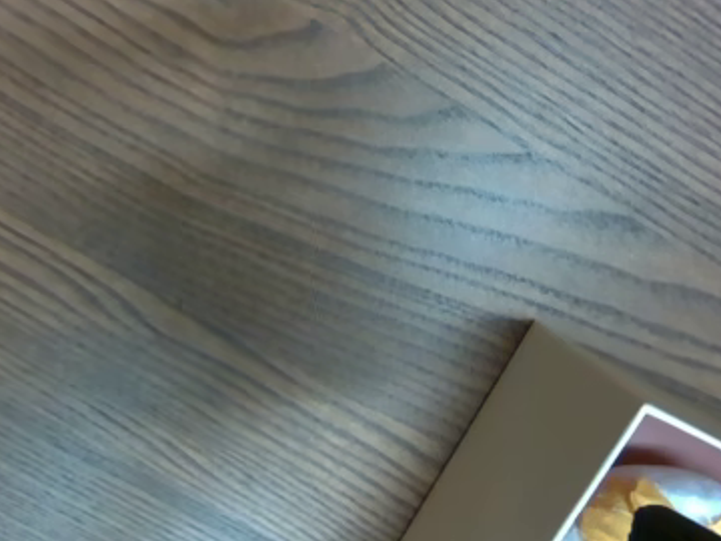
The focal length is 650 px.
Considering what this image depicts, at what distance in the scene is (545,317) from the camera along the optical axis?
0.27 metres

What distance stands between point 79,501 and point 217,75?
0.18 meters

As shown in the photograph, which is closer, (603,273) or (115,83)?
(115,83)

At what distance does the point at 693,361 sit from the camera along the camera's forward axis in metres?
0.27

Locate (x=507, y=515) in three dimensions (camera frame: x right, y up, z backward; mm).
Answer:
(47, -79, -209)

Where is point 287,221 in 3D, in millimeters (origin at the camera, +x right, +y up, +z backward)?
(-29, 19, -253)

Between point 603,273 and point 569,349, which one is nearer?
point 569,349

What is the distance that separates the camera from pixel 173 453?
0.26 metres

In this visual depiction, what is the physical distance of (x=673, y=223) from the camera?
0.868 feet

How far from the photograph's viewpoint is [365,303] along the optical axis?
0.26m

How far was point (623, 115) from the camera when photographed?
0.26 m

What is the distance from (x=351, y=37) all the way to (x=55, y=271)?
145 mm

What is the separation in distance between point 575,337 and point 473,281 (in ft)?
0.16

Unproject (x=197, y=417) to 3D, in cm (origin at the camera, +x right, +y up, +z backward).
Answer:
(-6.8, -6.1, -26.2)

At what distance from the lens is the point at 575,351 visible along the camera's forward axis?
226mm

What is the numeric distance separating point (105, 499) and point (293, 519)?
0.265ft

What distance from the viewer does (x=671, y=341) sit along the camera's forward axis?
0.27 metres

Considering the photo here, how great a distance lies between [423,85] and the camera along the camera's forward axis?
0.817 feet

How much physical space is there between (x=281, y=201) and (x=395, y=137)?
5.0 cm

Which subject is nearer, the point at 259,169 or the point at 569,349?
the point at 569,349

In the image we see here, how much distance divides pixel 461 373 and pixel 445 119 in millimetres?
101
